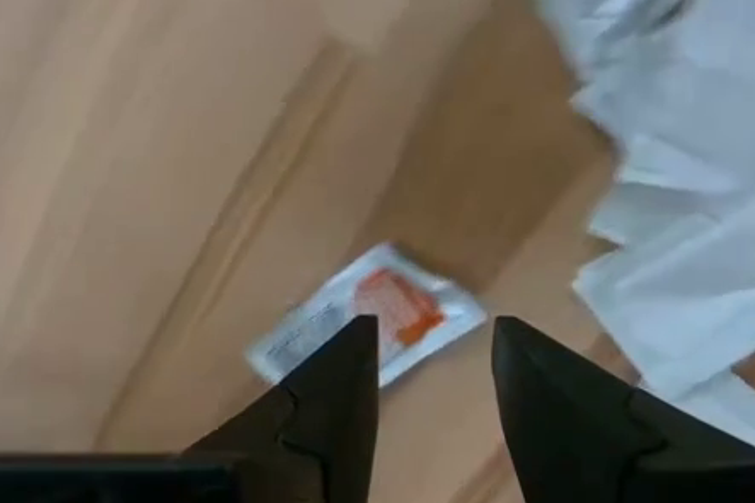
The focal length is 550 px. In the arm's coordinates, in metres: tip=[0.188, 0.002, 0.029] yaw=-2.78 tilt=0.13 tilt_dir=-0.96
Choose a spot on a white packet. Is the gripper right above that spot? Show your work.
White packet: pixel (428, 312)
Going straight down, the gripper lands at: (430, 293)
Offset right in the image ≈ 0.000 m
Offset up in the image ≈ -0.006 m
Image right, in the arm's axes = (cos(yaw), sin(yaw)) = (cos(-2.78), sin(-2.78)) = (-0.935, -0.354)
Image up, in the arm's axes = (-sin(yaw), cos(yaw)) = (0.354, -0.935)
Move = offset right × image right + offset up × image up = 0.000 × (-0.935, -0.354) + (-0.006) × (0.354, -0.935) = (-0.002, 0.006) m
Target = tip + move = (0.188, 0.002) + (-0.002, 0.006) = (0.186, 0.008) m
Length of the move = √((-0.002)² + 0.006²) = 0.006 m
Lined up (within 0.02 m)? 0.006 < 0.02, so yes
